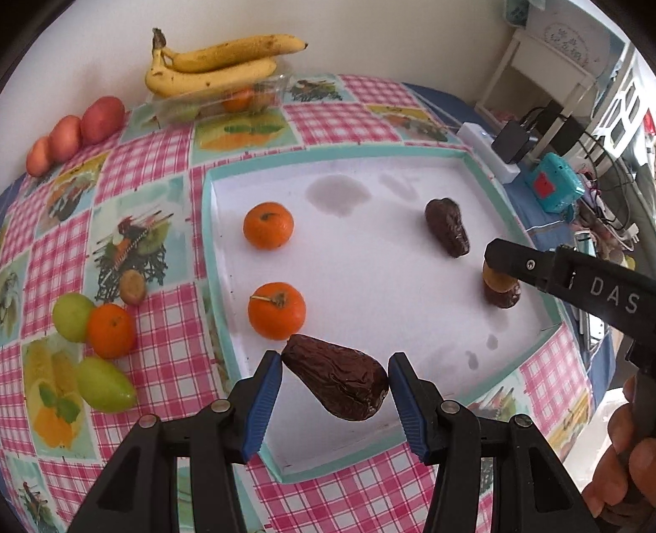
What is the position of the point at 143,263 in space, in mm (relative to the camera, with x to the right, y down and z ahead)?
(-155, -6, 178)

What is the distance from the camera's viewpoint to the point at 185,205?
208 millimetres

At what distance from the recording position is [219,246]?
188mm

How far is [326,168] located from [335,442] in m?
0.231

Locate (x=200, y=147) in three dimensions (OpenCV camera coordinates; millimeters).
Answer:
(-141, -135, 240)

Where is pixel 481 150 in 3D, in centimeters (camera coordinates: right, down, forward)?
(23.7, -18.6, 32.2)

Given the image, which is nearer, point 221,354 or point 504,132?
point 221,354

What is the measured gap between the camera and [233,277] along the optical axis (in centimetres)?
18.2

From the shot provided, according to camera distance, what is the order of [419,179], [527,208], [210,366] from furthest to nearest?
[527,208]
[419,179]
[210,366]

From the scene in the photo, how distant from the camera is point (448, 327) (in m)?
0.189

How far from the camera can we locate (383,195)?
0.791 ft

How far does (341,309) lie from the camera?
183mm

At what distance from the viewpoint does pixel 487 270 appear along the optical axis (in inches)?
5.62

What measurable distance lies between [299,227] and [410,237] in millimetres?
98

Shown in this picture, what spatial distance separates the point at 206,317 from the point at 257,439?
121 millimetres

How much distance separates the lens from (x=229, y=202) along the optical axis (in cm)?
21.1

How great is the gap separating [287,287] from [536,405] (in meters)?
0.263

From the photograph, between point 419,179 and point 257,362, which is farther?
point 419,179

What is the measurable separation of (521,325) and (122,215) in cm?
41.5

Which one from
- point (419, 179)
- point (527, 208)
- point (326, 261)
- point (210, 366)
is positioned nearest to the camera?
point (210, 366)

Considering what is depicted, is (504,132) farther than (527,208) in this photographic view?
No

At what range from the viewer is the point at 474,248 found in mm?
232

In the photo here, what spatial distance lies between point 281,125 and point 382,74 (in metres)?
0.315
